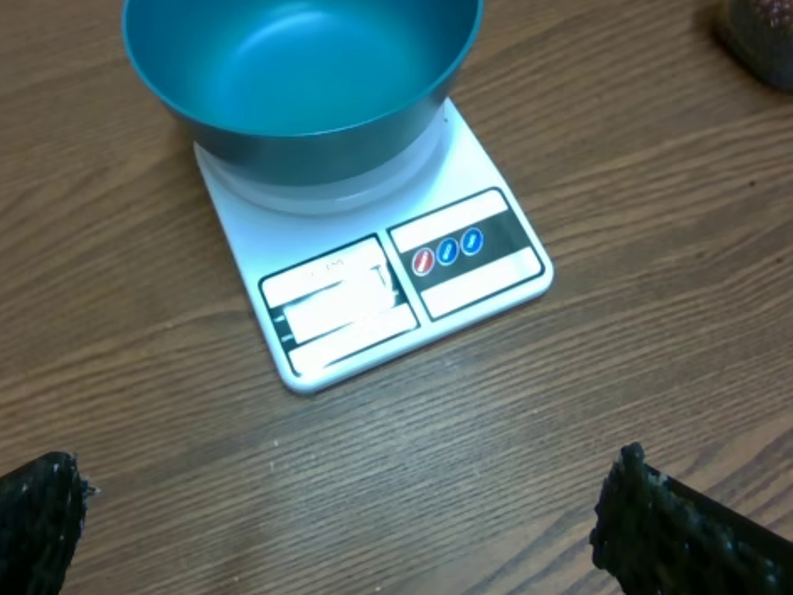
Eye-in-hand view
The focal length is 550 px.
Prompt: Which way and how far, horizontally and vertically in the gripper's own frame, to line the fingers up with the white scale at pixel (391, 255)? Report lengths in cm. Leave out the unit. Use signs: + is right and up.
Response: [2.2, -3.7]

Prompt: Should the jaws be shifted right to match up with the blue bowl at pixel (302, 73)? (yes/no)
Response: no

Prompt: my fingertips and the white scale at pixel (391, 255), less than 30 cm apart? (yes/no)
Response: yes

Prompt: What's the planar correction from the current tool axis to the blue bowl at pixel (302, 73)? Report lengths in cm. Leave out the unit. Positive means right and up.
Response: [-2.8, 4.7]

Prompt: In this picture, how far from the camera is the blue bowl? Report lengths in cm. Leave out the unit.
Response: 31.3

